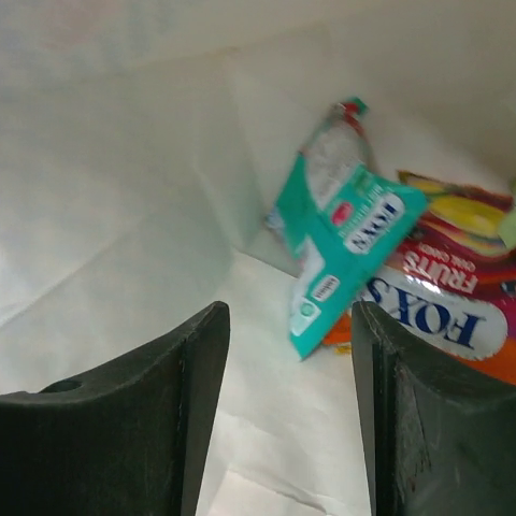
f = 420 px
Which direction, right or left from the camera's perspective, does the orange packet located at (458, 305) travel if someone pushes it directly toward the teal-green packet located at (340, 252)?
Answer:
left
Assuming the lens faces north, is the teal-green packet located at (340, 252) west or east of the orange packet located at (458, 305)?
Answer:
west
